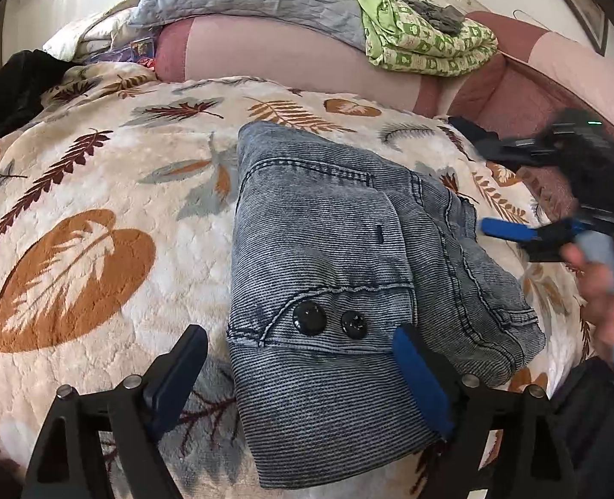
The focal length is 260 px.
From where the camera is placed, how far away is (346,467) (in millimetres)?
66

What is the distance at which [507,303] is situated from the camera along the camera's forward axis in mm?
136

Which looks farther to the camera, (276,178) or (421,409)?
(276,178)

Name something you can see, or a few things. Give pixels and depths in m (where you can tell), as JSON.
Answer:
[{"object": "pants", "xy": [332, 271], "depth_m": 0.116}, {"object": "leaf-print blanket", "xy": [97, 202], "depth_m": 0.166}, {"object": "black garment", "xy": [2, 95]}, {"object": "pink bolster", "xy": [280, 62], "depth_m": 0.506}, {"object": "green patterned cloth", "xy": [421, 40]}]

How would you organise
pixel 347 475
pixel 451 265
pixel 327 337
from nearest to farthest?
pixel 347 475 < pixel 327 337 < pixel 451 265

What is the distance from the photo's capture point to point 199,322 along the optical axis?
12.8 centimetres

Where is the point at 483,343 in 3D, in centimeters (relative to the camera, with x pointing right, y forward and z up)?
(10.1, 11.8, -5.3)

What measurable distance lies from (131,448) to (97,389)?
0.079m

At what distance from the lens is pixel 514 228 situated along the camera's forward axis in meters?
0.188

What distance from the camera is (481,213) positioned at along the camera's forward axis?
0.977 feet

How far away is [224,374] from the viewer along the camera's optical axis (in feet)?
0.372

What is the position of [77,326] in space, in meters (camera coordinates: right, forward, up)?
(-0.129, 0.100, -0.043)

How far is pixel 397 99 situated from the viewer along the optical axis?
23.84 inches

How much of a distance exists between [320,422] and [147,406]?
58 mm

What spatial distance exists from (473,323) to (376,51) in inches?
24.32

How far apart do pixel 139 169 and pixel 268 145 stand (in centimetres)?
14.1

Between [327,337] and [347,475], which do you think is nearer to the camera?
[347,475]

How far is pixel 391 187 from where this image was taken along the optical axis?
17.5cm
